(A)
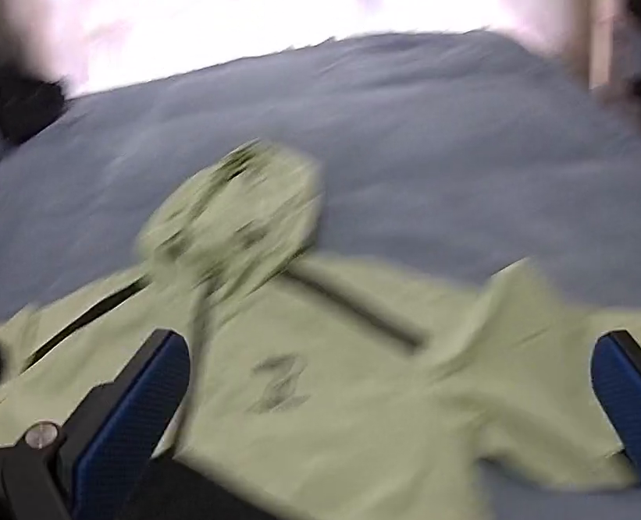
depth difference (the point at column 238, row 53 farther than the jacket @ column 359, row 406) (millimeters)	936
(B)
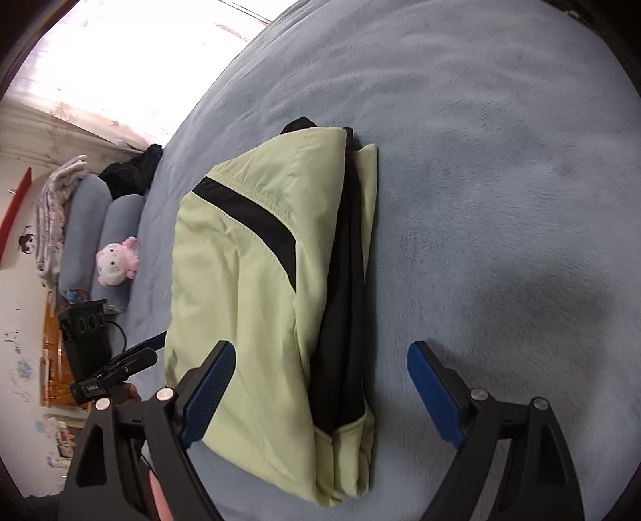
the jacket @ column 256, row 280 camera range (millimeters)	157
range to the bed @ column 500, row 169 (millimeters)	101
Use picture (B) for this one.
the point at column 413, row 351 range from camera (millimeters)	104
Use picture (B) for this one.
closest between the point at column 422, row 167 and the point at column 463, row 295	point at column 463, row 295
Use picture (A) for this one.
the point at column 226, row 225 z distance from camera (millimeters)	626
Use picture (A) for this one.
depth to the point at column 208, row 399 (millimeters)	452
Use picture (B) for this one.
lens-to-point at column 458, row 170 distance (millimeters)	119
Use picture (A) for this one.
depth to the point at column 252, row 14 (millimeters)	1266
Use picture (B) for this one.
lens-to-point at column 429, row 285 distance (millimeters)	120
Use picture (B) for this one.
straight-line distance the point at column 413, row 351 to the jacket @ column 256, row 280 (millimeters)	105
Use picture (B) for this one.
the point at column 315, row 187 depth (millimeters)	140
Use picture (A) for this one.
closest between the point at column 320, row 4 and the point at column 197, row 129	point at column 197, row 129
